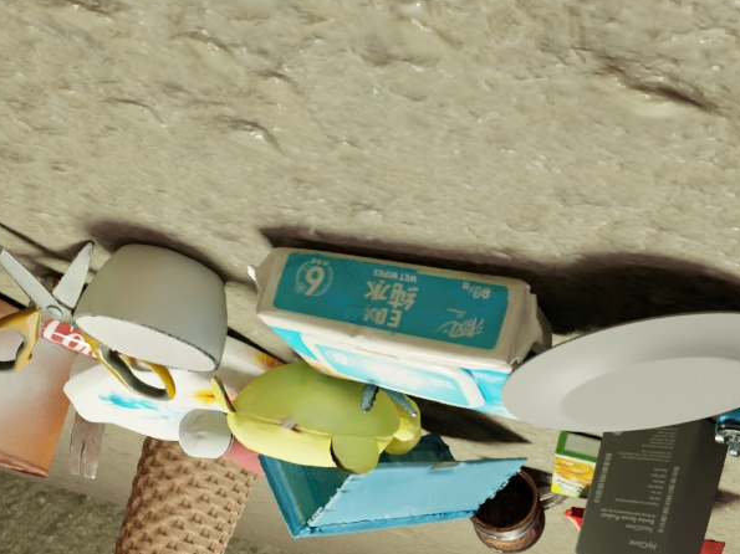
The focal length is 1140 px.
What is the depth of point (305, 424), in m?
0.867
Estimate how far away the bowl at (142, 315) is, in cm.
85.9
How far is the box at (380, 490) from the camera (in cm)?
103.9
